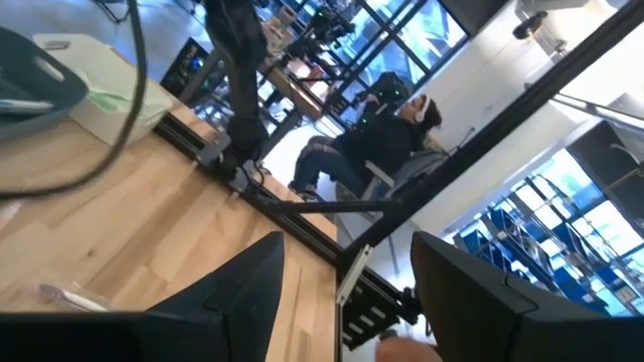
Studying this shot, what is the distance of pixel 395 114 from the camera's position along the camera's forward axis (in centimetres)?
227.3

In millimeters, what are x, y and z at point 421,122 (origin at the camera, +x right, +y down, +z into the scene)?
(683, -437, 2294)

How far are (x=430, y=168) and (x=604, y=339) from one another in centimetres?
250.3

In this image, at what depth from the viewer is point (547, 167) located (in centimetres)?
445.7

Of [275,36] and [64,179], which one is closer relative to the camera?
[64,179]

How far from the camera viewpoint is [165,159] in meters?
0.65

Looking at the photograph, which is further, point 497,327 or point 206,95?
point 206,95

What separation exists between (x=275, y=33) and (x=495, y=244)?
407.3cm

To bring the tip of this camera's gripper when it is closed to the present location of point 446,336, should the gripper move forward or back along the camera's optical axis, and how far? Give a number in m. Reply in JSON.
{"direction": "back", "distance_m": 0.027}

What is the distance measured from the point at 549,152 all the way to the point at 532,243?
50.07 inches

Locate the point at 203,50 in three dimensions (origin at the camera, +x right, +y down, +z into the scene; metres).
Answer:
(-0.877, -0.972, 2.359)

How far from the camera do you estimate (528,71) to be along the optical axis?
4022mm

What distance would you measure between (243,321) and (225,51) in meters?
0.46

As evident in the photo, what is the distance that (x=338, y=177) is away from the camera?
2.40m

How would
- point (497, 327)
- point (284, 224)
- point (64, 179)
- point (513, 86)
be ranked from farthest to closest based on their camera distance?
point (513, 86)
point (284, 224)
point (64, 179)
point (497, 327)

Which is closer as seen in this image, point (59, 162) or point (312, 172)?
point (59, 162)

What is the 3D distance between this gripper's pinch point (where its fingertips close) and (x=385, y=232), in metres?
0.66

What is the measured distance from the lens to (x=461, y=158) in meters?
0.67

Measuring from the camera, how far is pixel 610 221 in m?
4.33

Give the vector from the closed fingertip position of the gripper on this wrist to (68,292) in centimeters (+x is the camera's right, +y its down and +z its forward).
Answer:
(-30.0, 10.4, 25.6)

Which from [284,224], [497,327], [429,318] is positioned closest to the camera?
[497,327]

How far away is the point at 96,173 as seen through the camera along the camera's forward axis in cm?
50.5

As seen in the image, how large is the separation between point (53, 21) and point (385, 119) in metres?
2.33

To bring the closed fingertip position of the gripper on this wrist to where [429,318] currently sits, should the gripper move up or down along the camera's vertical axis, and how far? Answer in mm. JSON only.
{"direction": "down", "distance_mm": 19}

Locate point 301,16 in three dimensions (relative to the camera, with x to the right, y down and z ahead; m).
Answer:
(-0.193, -1.422, 2.748)

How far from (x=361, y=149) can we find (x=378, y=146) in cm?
12.1

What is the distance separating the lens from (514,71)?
13.344 ft
